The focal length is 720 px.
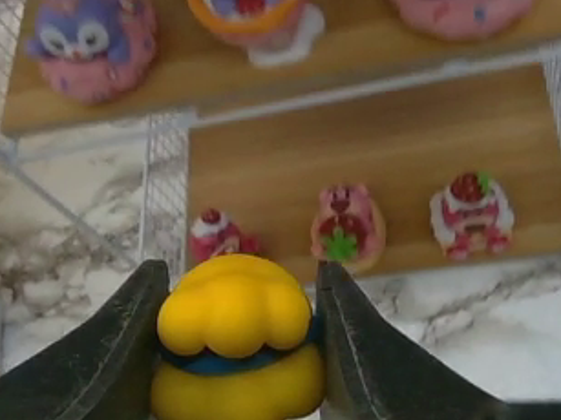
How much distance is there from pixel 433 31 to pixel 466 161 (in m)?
0.259

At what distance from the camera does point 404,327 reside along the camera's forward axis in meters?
0.512

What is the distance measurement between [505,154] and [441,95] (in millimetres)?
71

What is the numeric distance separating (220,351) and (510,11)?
21.4 centimetres

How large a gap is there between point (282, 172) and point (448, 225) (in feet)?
0.493

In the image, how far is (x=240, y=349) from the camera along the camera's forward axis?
0.114m

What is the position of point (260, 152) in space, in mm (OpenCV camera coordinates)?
(-17, -47, 587)

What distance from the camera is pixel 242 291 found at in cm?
11.7

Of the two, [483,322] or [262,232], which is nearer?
[483,322]

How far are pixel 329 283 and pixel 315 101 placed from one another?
204 mm

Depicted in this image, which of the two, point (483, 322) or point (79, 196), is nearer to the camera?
point (483, 322)

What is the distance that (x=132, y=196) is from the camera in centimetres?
62.0

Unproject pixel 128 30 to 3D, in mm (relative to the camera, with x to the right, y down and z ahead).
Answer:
(-68, -81, 317)

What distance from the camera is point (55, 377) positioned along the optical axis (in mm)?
87

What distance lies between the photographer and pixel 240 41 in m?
0.289

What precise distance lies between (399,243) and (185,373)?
0.417 m

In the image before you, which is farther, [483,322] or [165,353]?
[483,322]

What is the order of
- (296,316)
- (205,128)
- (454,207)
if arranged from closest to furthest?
(296,316)
(454,207)
(205,128)

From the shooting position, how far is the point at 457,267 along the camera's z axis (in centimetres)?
51.7

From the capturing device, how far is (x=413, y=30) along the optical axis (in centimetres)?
30.5

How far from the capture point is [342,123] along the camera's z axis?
0.576 metres

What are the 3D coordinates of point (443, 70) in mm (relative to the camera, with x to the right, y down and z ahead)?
(69, -59, 303)

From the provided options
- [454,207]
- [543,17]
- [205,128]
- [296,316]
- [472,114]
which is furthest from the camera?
[205,128]
